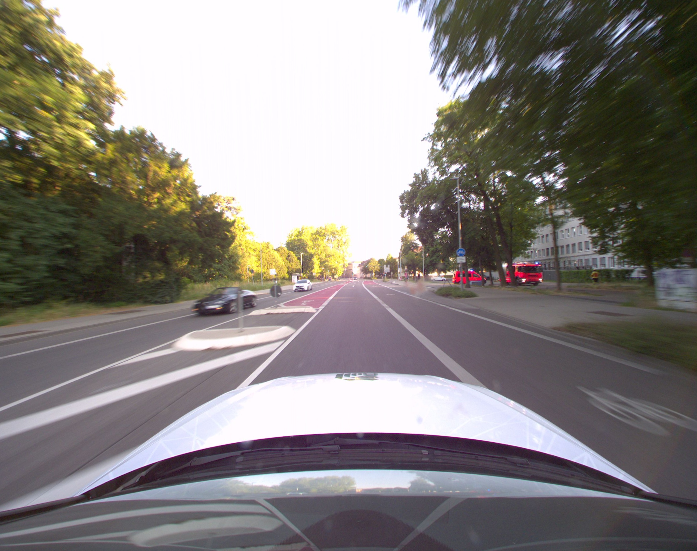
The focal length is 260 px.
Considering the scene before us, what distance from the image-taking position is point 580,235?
49.8m

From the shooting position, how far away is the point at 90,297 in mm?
20471

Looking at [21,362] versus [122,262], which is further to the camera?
[122,262]

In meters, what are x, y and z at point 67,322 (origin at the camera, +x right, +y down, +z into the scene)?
(-12.04, 2.04, 11.00)

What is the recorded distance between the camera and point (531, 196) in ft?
23.7

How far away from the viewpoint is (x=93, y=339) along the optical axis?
8060mm

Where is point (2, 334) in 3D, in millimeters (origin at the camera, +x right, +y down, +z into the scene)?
(-11978, 2022, 8892)

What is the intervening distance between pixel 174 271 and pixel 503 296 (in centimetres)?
2267

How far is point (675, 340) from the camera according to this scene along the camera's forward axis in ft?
14.4

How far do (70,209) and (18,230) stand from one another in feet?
6.79

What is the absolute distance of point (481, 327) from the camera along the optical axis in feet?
25.6

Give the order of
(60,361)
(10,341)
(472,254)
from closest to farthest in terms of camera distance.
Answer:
(60,361) < (10,341) < (472,254)

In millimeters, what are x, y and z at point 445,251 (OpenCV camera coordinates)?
(9849, -2415, 27964)

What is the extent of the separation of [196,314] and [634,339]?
15.6 m

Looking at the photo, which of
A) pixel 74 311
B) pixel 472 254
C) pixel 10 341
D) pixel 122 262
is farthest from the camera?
pixel 472 254

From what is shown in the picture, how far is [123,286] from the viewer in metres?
18.5

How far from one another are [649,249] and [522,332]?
25.8m

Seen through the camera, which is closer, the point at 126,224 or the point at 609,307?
the point at 609,307

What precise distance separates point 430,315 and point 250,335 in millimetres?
6872

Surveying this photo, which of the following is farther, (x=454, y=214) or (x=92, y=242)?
(x=454, y=214)

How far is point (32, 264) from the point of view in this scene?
11119 mm

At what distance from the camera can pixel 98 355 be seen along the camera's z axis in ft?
19.3

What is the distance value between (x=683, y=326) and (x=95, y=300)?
95.2ft
